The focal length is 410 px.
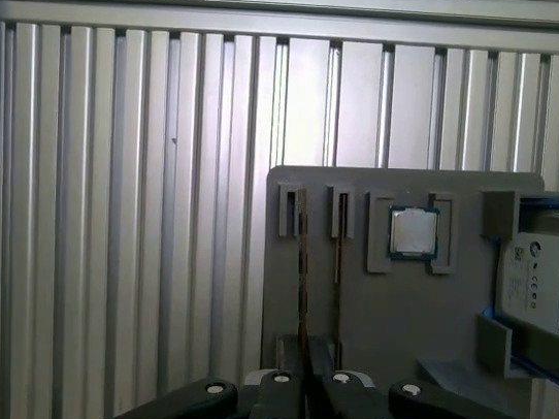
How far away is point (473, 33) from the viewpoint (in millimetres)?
305

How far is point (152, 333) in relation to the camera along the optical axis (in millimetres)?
300

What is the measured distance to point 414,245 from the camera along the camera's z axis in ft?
0.947

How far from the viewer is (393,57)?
0.997 feet

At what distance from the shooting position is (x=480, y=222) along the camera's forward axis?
0.988ft

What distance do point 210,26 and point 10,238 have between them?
0.215m

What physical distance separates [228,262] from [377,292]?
0.113m

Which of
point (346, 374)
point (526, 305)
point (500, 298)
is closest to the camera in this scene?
point (346, 374)

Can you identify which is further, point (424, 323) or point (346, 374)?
point (424, 323)

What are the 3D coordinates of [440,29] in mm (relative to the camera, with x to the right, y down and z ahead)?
(119, -132, 304)

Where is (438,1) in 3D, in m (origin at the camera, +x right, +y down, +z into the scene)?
(0.116, -0.152, 0.302)

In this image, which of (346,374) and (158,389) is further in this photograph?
(158,389)

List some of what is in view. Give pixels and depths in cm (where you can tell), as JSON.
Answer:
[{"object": "ram", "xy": [302, 281]}, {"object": "processor chip", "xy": [416, 231], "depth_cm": 28.8}]

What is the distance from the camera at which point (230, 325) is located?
0.989 feet

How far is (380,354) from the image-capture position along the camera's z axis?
0.990 ft

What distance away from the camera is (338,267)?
0.296m

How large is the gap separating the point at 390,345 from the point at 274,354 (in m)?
0.087

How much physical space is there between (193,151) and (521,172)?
0.797ft
